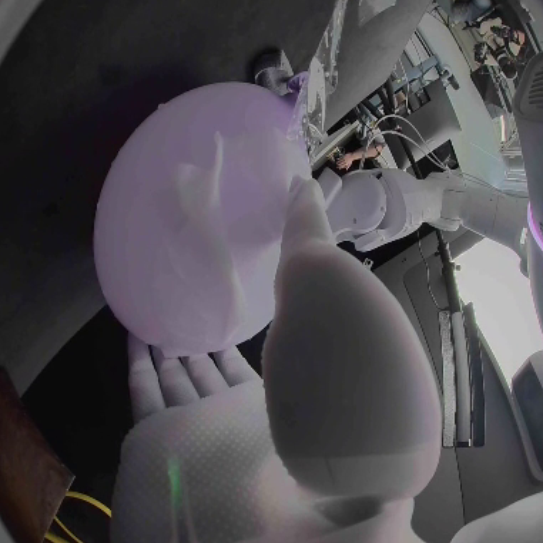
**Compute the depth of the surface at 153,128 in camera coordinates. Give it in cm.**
7.3 cm.

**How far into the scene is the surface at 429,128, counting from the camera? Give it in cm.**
87.4 cm.

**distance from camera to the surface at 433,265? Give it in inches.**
69.1 in.

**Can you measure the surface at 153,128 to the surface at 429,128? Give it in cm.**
151.6 cm.

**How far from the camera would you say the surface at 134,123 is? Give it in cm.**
9.1 cm.

